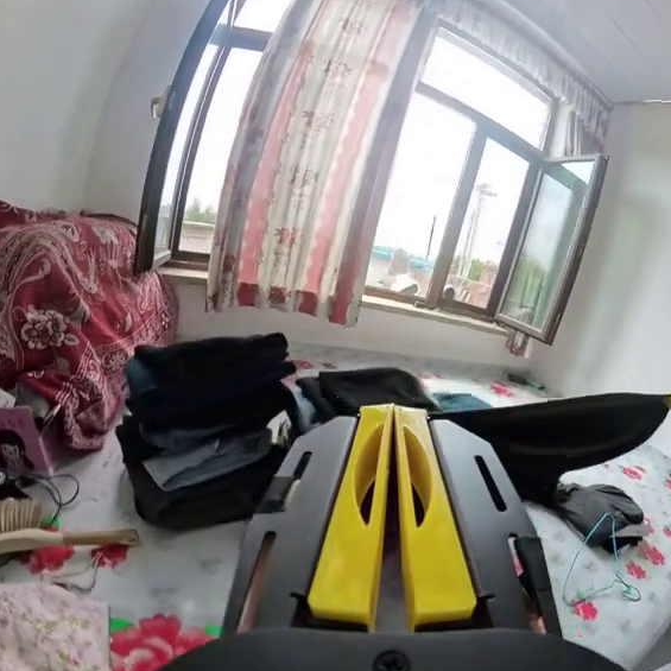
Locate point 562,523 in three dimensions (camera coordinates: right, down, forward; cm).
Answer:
(72.8, 58.6, 79.3)

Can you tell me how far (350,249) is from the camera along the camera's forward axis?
194.3cm

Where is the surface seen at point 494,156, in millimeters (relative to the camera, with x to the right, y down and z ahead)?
(1117, -1421, 2211)

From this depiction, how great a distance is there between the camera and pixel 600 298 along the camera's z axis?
1.95m

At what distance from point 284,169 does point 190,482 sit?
5.278 ft

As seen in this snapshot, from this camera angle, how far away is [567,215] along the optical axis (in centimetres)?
209.5

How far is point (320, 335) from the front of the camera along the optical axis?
6.908 feet

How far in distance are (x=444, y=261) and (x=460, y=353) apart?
68.7 centimetres

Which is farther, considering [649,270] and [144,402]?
[649,270]

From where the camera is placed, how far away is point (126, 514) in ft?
2.12

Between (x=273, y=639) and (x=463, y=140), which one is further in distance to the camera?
(x=463, y=140)

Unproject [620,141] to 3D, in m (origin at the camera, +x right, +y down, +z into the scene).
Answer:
(2.054, -1.677, 1.791)

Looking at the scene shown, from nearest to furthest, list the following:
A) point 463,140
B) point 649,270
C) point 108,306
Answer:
point 108,306 < point 649,270 < point 463,140

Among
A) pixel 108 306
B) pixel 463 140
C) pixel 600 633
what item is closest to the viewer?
pixel 600 633

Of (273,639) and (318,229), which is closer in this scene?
(273,639)

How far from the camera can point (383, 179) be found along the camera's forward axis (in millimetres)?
1827

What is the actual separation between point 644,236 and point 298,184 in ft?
7.45

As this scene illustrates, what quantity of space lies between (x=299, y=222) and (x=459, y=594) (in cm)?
192.3

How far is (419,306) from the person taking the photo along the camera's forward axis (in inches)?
91.38

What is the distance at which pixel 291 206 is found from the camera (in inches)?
70.79

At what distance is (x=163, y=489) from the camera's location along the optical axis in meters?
0.62

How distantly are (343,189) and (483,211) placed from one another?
1.17 metres

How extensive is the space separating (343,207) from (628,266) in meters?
1.96
